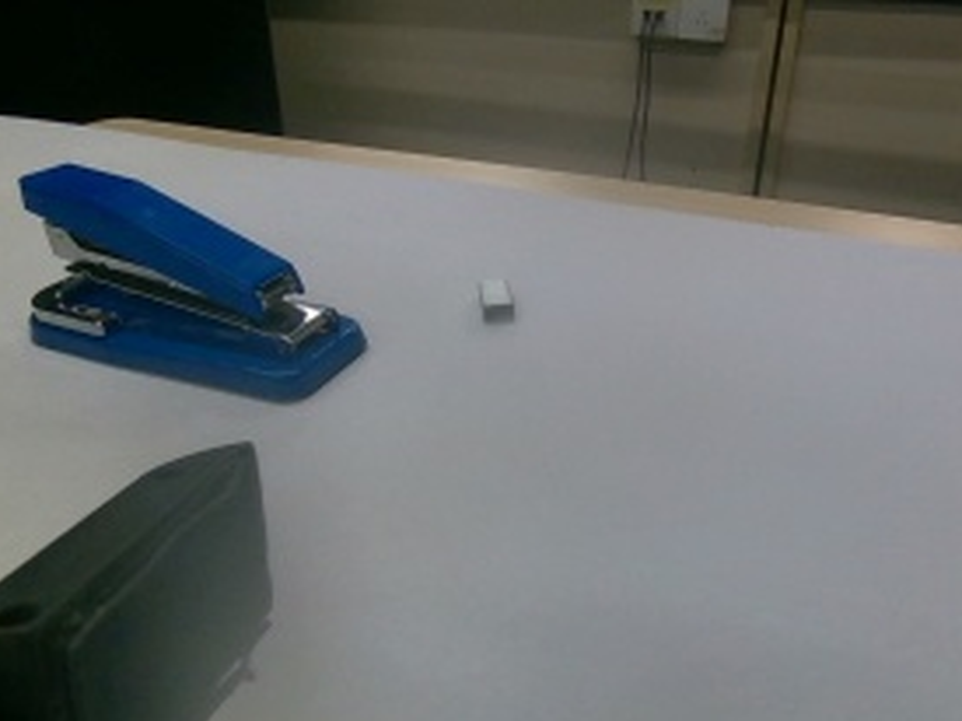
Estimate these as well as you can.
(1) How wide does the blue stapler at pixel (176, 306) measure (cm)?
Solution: 5.9
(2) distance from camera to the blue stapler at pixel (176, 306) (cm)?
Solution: 27.9
